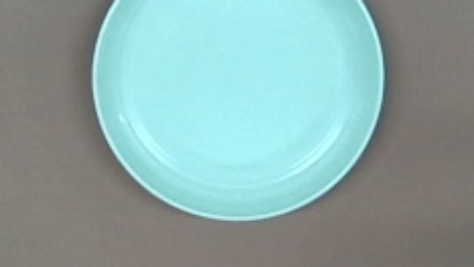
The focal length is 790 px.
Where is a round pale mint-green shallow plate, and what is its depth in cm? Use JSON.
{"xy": [240, 51], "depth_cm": 55.2}
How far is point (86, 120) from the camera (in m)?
0.57
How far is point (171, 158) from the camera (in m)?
0.57
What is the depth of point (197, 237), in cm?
58.8
